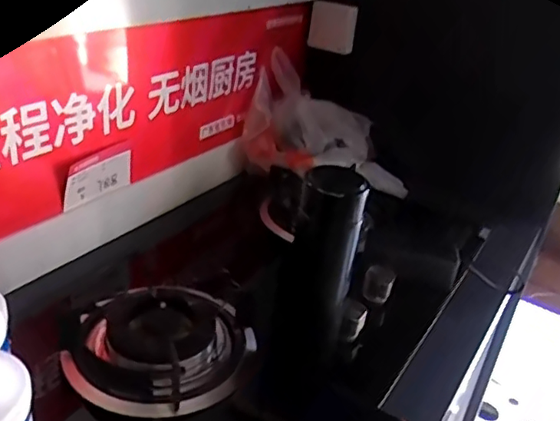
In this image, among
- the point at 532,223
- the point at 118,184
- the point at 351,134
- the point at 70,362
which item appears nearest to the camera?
the point at 70,362

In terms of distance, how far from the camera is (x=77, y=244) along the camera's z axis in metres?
0.79

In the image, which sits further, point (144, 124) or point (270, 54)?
point (270, 54)

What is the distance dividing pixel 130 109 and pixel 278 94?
0.36m

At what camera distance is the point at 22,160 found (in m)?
0.69

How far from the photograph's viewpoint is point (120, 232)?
858 millimetres

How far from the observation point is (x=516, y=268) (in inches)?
46.04

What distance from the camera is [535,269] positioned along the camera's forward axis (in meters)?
1.16

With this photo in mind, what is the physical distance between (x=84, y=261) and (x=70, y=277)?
1.12 inches

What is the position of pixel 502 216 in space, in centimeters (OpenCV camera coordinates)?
(39.3, 1.0, 103.6)

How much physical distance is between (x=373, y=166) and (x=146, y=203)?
0.46 meters

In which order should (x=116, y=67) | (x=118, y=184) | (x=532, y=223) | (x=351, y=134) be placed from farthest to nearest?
(x=351, y=134), (x=532, y=223), (x=118, y=184), (x=116, y=67)

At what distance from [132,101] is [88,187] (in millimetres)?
131

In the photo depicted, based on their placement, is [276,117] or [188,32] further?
[276,117]

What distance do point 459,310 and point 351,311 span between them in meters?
0.18

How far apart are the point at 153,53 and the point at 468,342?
1.850ft

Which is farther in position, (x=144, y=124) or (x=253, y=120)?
(x=253, y=120)

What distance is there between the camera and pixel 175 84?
2.857 feet

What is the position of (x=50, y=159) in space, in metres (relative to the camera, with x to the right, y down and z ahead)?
(-0.282, -0.063, 0.720)

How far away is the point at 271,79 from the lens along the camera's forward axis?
108.2 cm

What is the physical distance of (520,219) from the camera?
39.93 inches

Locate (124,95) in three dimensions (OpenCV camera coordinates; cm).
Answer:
(-20.8, -15.3, 78.5)

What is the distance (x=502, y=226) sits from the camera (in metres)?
1.07
